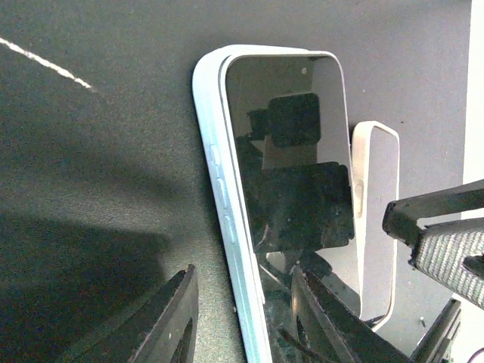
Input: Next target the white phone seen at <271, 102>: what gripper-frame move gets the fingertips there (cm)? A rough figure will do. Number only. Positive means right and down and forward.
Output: (1, -5, 5)
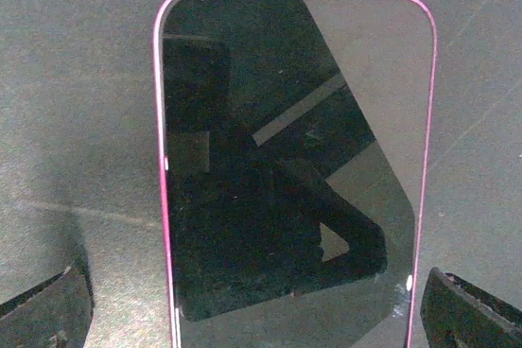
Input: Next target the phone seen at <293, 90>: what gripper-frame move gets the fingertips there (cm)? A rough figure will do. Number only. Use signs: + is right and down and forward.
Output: (1, -5, 2)
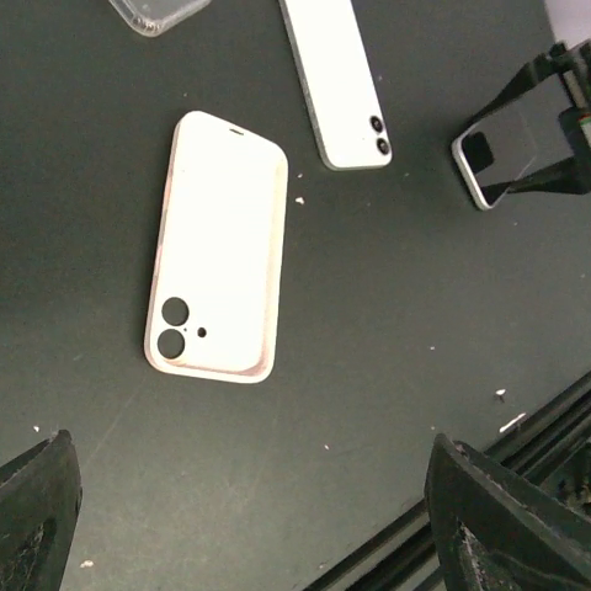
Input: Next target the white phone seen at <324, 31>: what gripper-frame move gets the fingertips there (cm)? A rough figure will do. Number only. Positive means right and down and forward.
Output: (5, -10, 34)
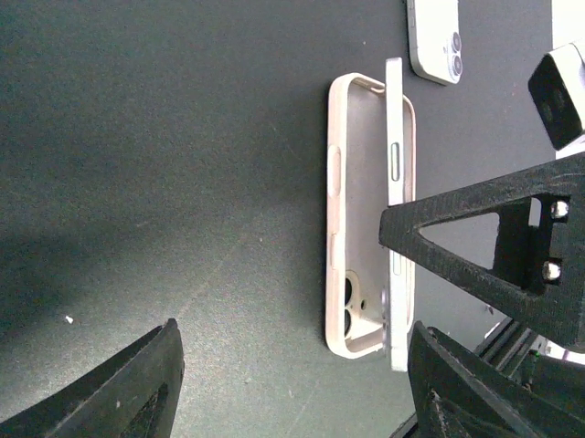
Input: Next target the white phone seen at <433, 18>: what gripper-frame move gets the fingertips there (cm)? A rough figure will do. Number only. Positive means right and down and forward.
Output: (10, -9, 22)
